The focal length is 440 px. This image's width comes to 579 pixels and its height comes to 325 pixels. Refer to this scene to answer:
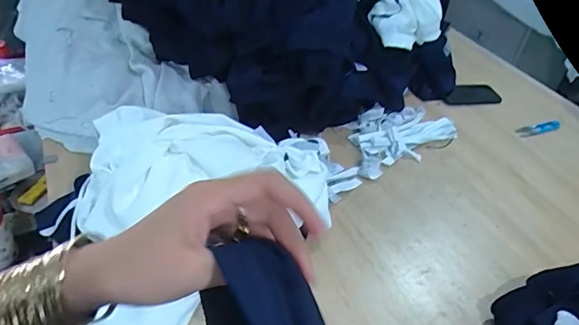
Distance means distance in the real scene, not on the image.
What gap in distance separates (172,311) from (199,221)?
39.6 centimetres

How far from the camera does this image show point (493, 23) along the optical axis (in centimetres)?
211.8

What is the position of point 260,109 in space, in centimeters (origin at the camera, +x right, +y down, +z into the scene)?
(-5.4, -9.8, 80.7)

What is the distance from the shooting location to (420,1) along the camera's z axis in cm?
95.2

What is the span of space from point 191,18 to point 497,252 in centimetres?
69.1

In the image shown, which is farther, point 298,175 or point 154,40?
point 154,40

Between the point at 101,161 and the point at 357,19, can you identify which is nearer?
the point at 101,161

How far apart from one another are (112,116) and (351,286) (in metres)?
0.478

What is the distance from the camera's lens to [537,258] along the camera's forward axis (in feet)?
2.381

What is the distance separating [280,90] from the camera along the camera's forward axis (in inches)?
32.07

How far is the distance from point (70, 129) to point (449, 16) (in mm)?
2021

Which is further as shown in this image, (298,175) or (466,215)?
(466,215)

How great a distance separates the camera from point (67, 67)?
862 millimetres

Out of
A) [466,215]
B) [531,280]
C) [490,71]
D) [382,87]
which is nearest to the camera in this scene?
[531,280]

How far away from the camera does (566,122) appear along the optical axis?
1.015 metres

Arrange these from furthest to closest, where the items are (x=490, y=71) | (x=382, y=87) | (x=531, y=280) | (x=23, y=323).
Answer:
1. (x=490, y=71)
2. (x=382, y=87)
3. (x=531, y=280)
4. (x=23, y=323)

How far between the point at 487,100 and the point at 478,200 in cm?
36.3

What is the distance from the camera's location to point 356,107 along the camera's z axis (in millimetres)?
931

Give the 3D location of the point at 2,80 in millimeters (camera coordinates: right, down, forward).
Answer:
(-767, -220, 1175)

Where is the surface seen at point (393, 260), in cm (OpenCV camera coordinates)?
(16.6, 15.7, 70.2)

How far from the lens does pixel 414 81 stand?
3.405 feet

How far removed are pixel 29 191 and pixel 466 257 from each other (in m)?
0.991

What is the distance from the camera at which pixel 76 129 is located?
84.5 cm
